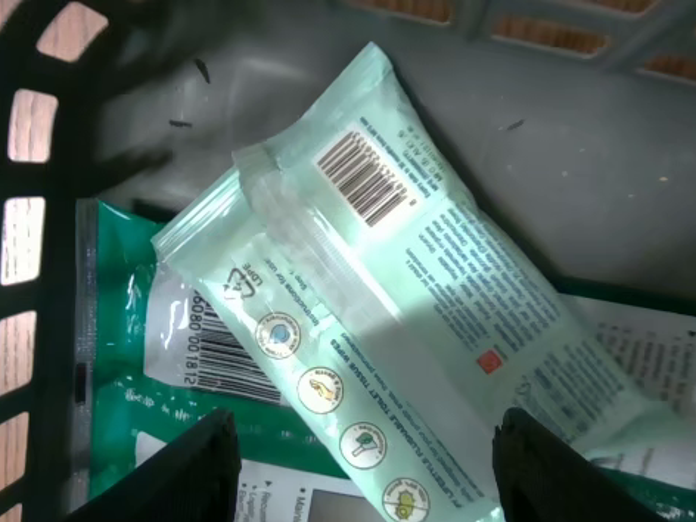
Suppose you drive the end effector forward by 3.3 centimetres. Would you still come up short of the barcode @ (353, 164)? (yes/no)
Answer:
Yes
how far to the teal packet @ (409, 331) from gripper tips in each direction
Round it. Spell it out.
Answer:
One centimetre right, then zero centimetres up, then four centimetres forward
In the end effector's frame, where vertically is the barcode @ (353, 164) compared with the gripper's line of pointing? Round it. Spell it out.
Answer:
Four centimetres up
